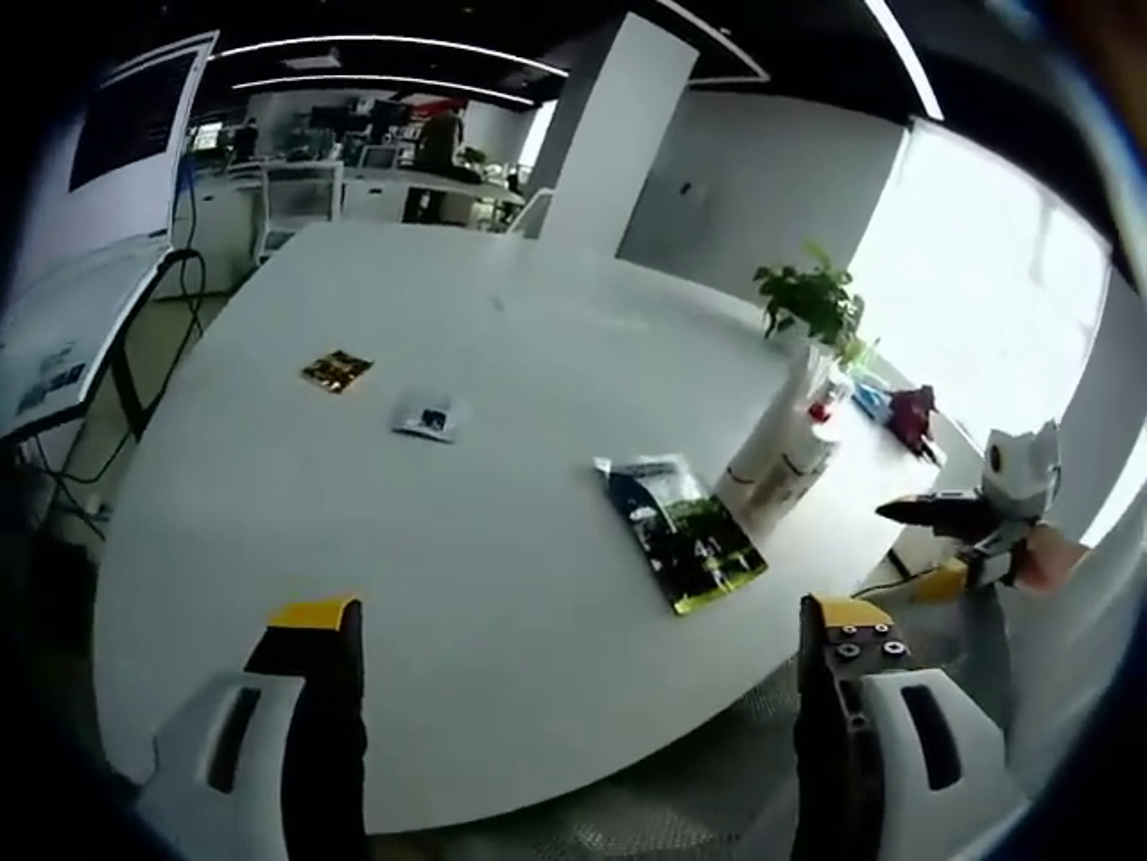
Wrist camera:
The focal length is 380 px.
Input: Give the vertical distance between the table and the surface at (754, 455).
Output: 2.6 inches
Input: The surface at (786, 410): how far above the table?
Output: 4.8 inches
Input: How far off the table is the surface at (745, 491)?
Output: 1.1 inches
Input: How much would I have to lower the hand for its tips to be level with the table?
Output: 4.6 inches
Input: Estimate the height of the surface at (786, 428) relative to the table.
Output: 4.2 inches
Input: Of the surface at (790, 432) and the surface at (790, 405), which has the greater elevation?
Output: The surface at (790, 405)
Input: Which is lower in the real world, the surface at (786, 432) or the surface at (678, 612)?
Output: The surface at (678, 612)
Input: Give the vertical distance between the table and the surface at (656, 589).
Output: 0.0 inches
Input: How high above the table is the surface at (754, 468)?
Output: 2.1 inches
